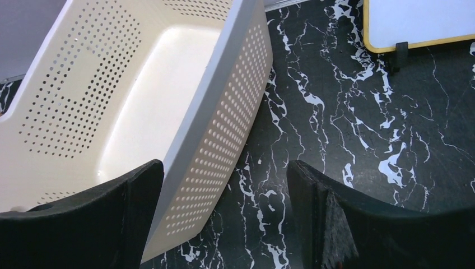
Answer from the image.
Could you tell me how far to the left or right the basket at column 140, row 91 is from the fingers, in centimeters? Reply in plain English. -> The left/right displacement of the basket at column 140, row 91 relative to the tool tip is 16.4 cm left.
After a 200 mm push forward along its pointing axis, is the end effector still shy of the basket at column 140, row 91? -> yes
